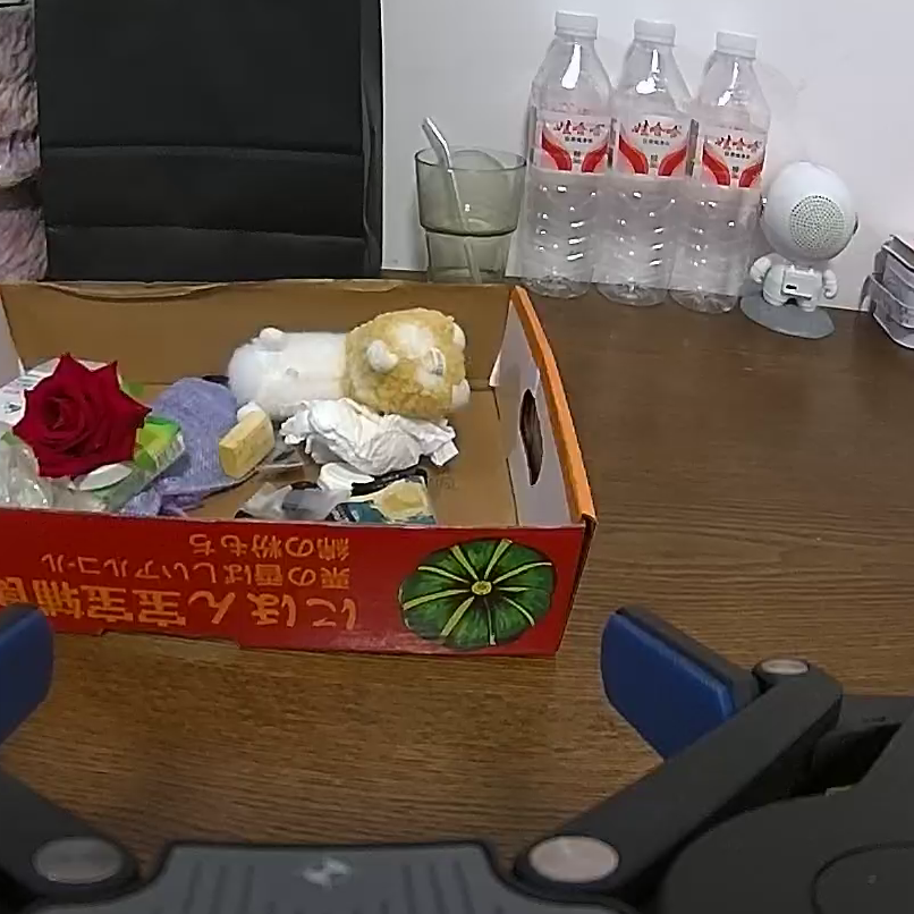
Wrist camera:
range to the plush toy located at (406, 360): 15.6 inches
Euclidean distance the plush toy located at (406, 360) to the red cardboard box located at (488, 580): 5.0 inches
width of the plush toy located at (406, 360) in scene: 2.3 inches
